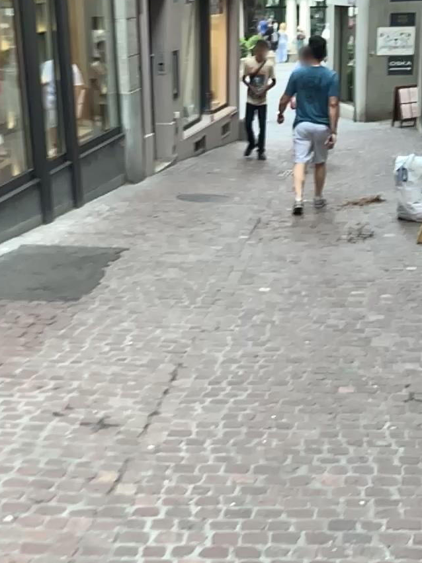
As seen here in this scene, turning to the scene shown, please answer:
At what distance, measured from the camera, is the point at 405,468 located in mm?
4041

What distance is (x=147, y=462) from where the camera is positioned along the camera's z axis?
4221mm

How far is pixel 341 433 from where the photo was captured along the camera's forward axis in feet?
14.6

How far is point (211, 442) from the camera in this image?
442cm

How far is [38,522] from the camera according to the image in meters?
3.68
